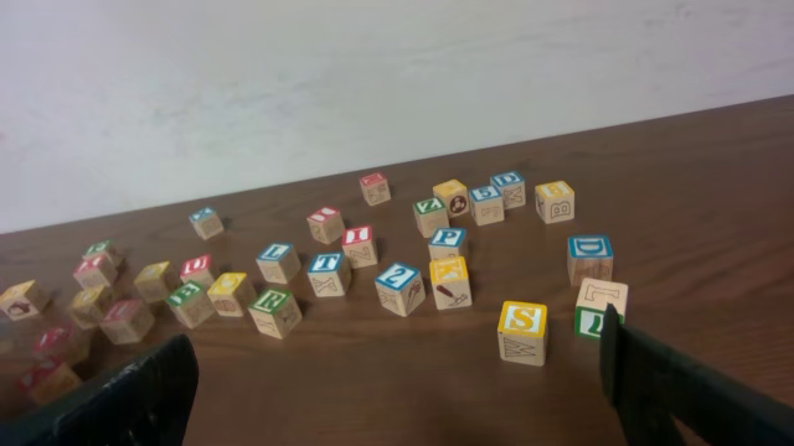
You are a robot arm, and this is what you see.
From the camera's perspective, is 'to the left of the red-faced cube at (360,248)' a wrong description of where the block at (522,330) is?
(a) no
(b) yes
b
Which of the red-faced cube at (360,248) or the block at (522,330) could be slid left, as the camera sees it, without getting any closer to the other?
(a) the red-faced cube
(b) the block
a
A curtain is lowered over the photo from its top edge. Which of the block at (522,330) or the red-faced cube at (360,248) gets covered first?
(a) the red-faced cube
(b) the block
a
